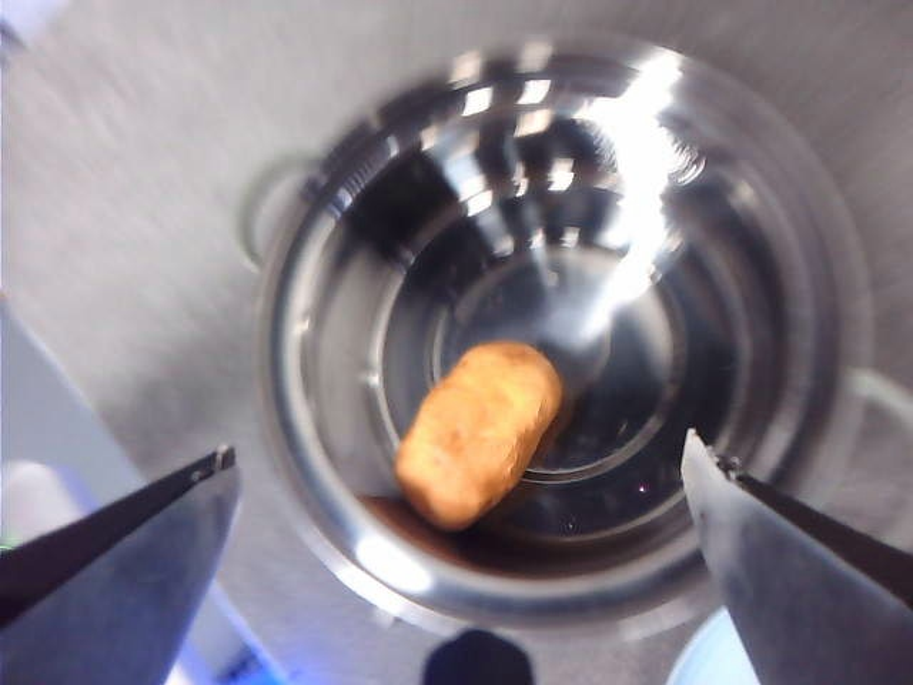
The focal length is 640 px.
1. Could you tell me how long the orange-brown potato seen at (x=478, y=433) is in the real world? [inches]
Maybe 3.6 inches.
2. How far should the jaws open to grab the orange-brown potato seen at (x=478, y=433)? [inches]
About 2.2 inches across.
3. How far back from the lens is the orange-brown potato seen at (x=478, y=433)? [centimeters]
Roughly 27.8 centimeters from the viewpoint.
